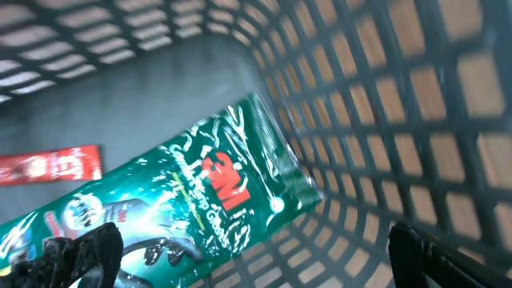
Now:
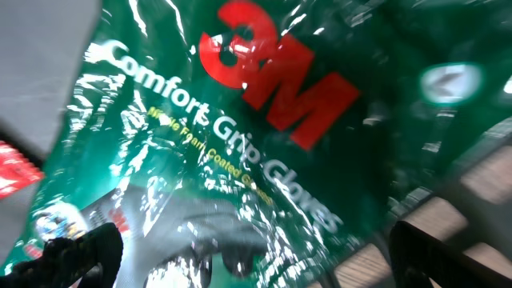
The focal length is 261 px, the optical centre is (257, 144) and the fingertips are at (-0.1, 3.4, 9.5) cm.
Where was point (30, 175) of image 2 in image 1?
[94, 176]
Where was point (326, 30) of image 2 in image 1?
[247, 173]
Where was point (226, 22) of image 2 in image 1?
[217, 157]
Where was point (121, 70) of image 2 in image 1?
[174, 154]
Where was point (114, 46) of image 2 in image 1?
[175, 147]
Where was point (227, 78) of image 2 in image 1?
[209, 174]
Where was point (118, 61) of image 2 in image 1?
[175, 151]
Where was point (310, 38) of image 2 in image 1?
[241, 174]
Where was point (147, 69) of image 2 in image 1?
[183, 158]
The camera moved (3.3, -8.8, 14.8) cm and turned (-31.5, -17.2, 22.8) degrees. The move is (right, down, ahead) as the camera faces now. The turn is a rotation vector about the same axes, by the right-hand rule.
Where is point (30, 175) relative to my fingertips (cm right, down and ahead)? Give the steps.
Match in image 1: (94, 176)
Lens distortion: small
Corrected for the turn = (94, 176) rotated by (31.5, 17.2, -22.8) degrees = (180, 77)
Disparity in x = 180 − 30 = 150 px
Pixels from centre = 180 − 257 = -77 px
Depth = (focal length × move right − pixels from centre × move ahead) ÷ disparity = (261 × 3.3 − (-77) × 14.8) ÷ 150 = (861.3 − (-1139.6)) ÷ 150 = 2000.9 ÷ 150 = 13.3 cm
Right of the camera = (x − centre x) × depth ÷ focal length = (30 − 257) × 13.3 ÷ 261 = -11.6 cm
Down from the camera = (y − centre y) × depth ÷ focal length = (175 − 144) × 13.3 ÷ 261 = 1.6 cm
Offset = (right, down, depth) − fingertips = (-11.6, 1.6, 13.3) − (-0.1, 3.4, 9.5) = (-11.5, -1.8, 3.8) cm
Between the fingers? no
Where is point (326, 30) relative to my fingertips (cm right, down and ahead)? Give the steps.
Match in image 1: (247, 173)
Lens distortion: small, but the parallax is too slight for a reliable depth
Estimated depth ≈ 9.8 cm
Right of the camera = (x − centre x) × depth ÷ focal length = (326 − 257) × 9.8 ÷ 261 = 2.6 cm
Down from the camera = (y − centre y) × depth ÷ focal length = (30 − 144) × 9.8 ÷ 261 = -4.3 cm
Offset = (right, down, depth) − fingertips = (2.6, -4.3, 9.8) − (-0.1, 3.4, 9.5) = (2.7, -7.7, 0.3) cm
Between the fingers? no
